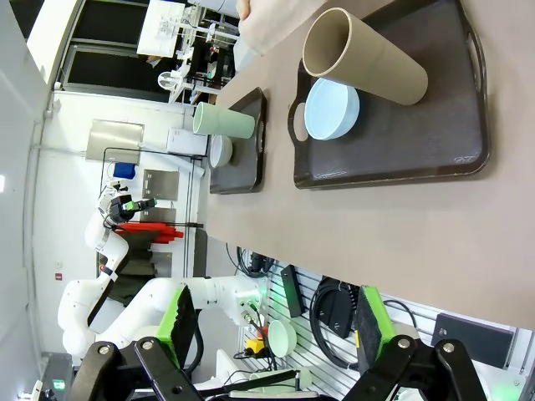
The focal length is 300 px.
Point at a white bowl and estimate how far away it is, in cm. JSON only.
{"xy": [221, 144], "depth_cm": 91.2}
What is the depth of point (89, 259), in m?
3.833
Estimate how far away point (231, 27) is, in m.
3.046
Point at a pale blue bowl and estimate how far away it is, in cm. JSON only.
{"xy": [333, 104], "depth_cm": 46.4}
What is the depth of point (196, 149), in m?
4.223
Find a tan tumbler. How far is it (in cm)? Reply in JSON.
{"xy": [370, 68], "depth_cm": 29.7}
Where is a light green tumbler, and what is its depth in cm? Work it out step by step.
Pixel: (212, 120)
Edge pixels: (222, 135), (226, 108)
Apparent size = √((226 − 222)² + (135 − 108)²) = 27 px
Real size ≈ 7.3 cm
Distance = focal length × real size ÷ apparent size = 300 × 7.3 ÷ 27 = 81.1 cm
